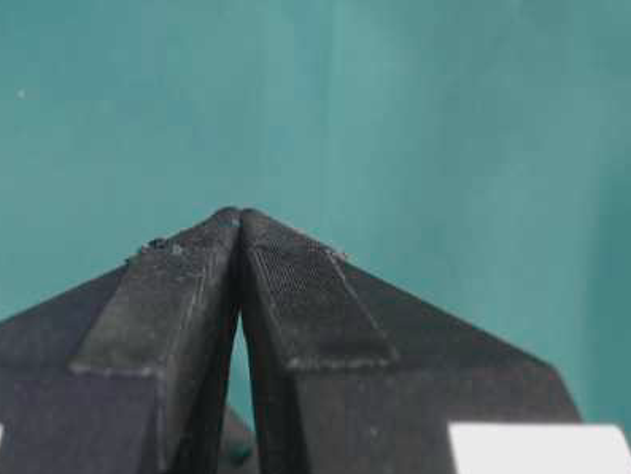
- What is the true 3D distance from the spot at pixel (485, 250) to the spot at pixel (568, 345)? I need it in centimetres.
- Just about 6.2 centimetres.
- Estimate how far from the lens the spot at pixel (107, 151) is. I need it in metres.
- 0.443 metres, roughly.
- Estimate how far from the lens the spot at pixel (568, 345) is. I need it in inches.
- Its depth is about 19.4 inches.
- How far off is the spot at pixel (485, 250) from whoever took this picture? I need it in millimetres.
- Maybe 479 millimetres.
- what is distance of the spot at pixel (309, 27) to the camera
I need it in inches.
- About 17.7 inches from the camera.
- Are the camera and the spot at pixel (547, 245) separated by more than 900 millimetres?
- No.
